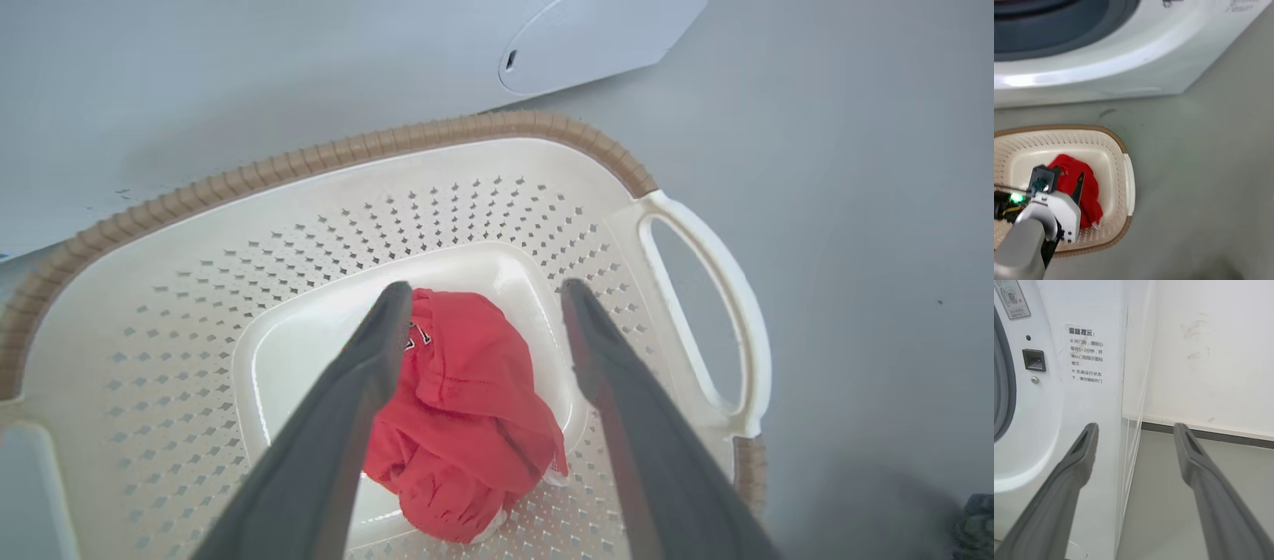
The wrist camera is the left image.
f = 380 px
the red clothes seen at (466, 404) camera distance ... 20.9 cm
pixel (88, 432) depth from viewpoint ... 15.7 cm
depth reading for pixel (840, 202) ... 35.7 cm
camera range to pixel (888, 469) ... 32.6 cm
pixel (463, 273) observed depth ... 31.8 cm
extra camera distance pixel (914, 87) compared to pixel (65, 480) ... 23.8 cm
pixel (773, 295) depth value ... 34.0 cm
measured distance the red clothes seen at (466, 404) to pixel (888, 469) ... 40.4 cm
